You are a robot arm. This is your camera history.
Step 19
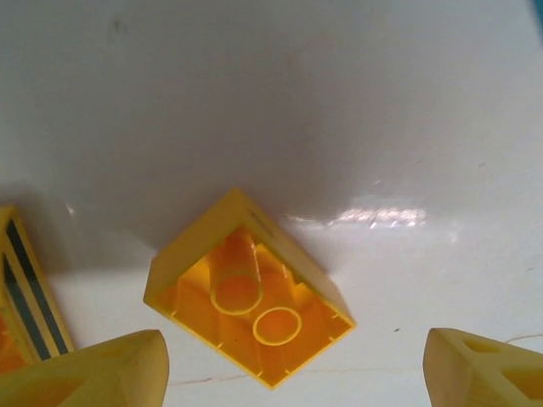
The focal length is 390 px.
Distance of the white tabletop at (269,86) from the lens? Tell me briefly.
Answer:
3.9 inches, roughly.
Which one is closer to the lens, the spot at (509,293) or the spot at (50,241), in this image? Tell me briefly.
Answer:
The spot at (50,241).
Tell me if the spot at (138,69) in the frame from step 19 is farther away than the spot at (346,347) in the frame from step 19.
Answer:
no
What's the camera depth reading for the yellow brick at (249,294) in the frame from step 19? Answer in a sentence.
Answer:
It's roughly 3.8 inches from the lens.
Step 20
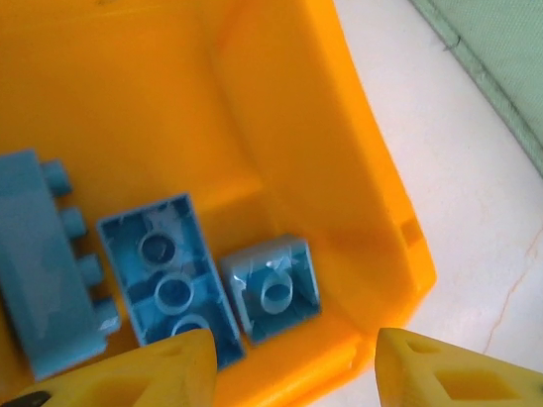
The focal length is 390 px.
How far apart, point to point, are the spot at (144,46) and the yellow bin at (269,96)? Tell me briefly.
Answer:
Approximately 2.4 inches.
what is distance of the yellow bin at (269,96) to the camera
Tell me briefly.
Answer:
Around 5.4 inches.
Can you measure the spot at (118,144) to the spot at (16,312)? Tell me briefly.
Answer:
Approximately 2.7 inches.
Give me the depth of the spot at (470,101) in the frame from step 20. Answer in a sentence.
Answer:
Its depth is about 8.9 inches.
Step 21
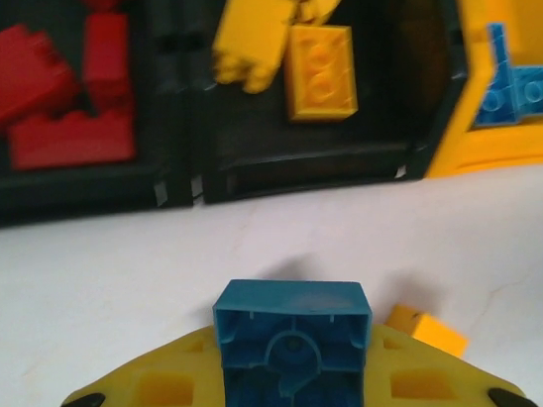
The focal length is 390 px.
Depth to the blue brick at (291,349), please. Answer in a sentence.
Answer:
That's 3.0 inches.
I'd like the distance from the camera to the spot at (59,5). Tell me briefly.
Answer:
8.1 inches.
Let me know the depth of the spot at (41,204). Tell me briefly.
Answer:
Roughly 6.7 inches from the viewpoint.
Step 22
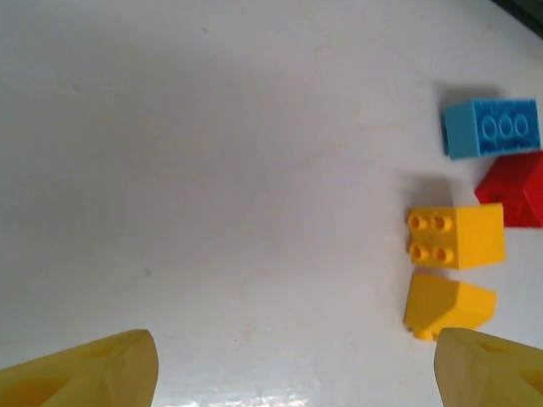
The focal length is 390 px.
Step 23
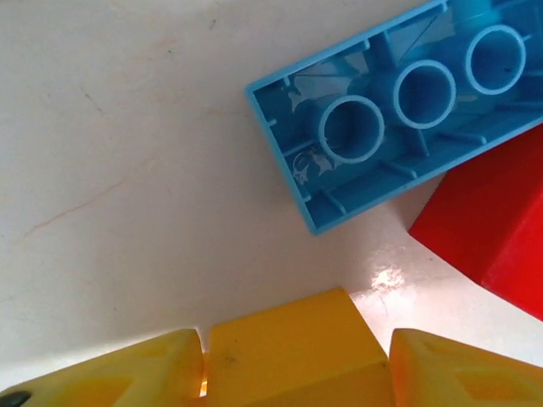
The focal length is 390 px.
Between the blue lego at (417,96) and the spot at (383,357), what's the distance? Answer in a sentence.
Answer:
I'd say 2.2 inches.
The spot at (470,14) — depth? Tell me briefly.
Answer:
Approximately 3.4 inches.
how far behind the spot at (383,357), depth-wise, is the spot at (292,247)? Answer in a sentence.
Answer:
The gap is 1.0 inches.
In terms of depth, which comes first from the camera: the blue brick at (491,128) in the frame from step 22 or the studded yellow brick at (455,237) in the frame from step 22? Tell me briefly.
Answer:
the studded yellow brick
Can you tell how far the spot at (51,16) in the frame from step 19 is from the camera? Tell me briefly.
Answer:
Looks like 3.4 inches.
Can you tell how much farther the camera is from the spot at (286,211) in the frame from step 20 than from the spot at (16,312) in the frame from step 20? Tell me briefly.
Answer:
Roughly 1.8 inches.
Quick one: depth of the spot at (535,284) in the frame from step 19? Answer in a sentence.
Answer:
It's roughly 5.7 inches from the lens.
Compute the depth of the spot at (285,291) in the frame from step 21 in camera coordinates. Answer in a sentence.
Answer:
The camera is 3.2 inches from the spot at (285,291) in the frame from step 21.
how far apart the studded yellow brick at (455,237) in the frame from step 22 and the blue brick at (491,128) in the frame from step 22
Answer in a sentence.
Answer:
My estimate is 3.1 inches.
